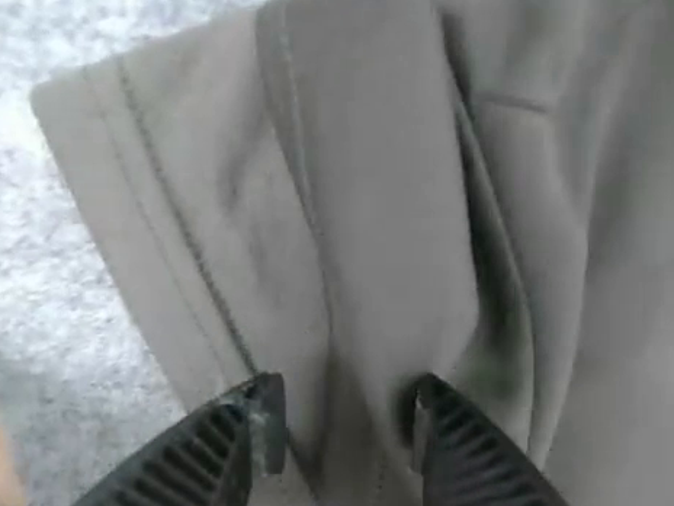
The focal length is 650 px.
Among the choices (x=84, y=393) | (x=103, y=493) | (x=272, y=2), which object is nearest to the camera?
(x=103, y=493)

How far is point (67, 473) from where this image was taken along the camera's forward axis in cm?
15.4

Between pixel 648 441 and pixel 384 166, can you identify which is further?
pixel 648 441

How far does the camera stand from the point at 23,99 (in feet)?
0.423

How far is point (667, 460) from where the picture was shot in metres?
0.153

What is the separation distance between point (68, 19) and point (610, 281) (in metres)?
0.123

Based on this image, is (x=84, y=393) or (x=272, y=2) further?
(x=84, y=393)

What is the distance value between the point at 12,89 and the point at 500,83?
0.095 meters

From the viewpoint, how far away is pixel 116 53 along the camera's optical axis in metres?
0.128

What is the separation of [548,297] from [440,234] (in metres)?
0.029

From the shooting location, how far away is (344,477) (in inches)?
5.95

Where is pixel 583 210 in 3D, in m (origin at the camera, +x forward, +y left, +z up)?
(0.140, -0.052, 0.009)

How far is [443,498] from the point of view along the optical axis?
94 mm

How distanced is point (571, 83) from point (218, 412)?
0.094 m

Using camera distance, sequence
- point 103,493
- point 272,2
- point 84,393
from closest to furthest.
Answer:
point 103,493
point 272,2
point 84,393

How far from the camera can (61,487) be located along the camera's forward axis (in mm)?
155

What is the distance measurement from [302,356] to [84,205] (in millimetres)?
56

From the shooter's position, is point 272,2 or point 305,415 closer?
point 272,2

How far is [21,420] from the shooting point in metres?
0.148

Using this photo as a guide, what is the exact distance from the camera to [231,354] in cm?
14.7

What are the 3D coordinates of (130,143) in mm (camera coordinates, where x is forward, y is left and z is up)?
(131, 41, 22)

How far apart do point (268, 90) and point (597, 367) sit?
0.095 m

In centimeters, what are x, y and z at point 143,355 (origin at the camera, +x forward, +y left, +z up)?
(14.5, 4.3, -2.3)
